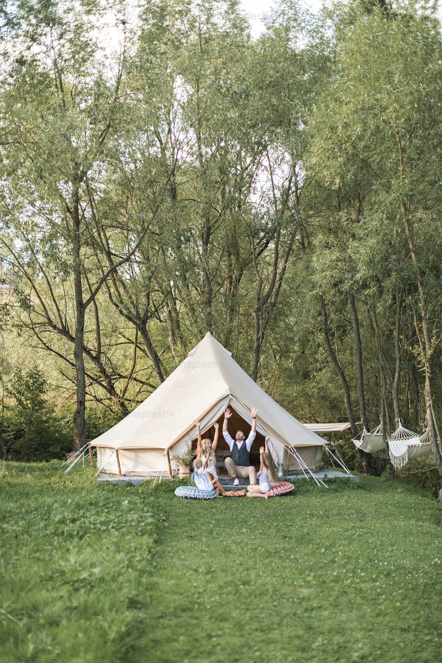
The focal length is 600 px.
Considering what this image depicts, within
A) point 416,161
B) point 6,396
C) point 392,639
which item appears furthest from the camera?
point 6,396

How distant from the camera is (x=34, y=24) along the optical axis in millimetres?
12203

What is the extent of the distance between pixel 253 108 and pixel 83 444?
27.5ft

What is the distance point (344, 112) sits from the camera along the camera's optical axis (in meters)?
9.80

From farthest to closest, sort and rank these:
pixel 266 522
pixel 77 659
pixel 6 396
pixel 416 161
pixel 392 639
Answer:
pixel 6 396
pixel 416 161
pixel 266 522
pixel 392 639
pixel 77 659

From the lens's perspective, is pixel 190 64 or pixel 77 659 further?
pixel 190 64

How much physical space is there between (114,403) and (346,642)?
14.9m

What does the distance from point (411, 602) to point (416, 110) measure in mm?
7466

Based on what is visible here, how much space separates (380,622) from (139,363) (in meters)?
15.5

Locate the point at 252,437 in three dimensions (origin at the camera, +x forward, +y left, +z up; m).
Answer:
(9.16, -0.48, -1.62)

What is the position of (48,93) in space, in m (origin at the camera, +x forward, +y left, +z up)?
(13.17, 3.79, 5.23)

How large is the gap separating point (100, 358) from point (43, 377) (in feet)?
6.73

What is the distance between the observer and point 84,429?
13.3m

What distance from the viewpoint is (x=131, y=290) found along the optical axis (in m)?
14.4

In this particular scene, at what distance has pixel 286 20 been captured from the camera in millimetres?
13586

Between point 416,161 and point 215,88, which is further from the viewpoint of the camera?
point 215,88

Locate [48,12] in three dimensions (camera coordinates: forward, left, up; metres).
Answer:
(12.12, 3.49, 6.44)

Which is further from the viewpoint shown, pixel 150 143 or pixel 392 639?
pixel 150 143

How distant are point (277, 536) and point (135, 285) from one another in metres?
9.57

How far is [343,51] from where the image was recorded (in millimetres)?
10477

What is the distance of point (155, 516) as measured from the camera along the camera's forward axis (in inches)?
242

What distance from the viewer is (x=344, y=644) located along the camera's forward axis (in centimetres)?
336

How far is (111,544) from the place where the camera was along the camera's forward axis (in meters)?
4.76
